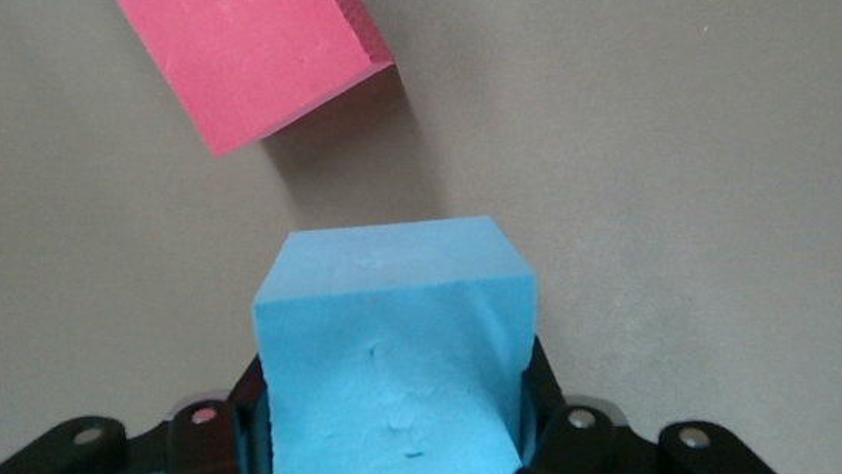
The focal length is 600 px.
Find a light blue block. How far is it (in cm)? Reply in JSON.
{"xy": [394, 328], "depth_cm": 12.9}
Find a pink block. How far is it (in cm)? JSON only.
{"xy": [254, 23], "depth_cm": 18.7}
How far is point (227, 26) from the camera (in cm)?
18.8
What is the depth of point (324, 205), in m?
0.26
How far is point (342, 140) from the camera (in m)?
0.25
